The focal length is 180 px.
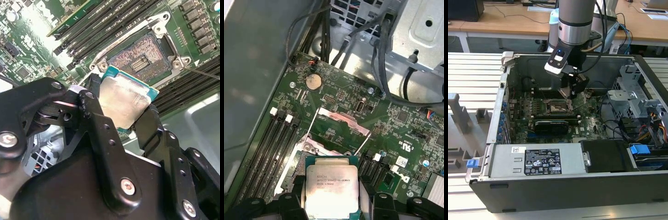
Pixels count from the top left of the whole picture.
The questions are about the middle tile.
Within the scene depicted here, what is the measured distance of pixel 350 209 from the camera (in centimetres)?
14.9

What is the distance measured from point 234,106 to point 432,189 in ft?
0.79

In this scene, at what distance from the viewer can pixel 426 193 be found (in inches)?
9.11

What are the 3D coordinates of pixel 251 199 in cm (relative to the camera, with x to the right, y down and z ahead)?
(-4.9, 5.3, 10.3)

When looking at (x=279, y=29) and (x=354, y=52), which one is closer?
(x=279, y=29)

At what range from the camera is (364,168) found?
23.0 centimetres

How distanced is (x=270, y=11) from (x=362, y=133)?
167 mm

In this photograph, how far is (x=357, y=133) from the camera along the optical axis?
23.5 cm

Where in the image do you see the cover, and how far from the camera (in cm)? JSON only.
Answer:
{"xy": [339, 118], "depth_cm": 23.4}

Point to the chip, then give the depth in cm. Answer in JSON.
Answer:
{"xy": [332, 188], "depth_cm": 14.9}

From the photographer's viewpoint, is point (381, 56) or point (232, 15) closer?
point (232, 15)

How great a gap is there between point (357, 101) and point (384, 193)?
139mm

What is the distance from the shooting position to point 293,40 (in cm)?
21.9

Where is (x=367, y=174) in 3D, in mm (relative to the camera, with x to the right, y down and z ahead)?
(42, 81, 230)

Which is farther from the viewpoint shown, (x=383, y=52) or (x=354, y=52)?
(x=354, y=52)

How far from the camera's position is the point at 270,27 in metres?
0.15

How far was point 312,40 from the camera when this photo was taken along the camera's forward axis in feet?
0.83

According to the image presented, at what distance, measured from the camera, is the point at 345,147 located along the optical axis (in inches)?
9.19

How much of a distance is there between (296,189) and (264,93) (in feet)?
0.40
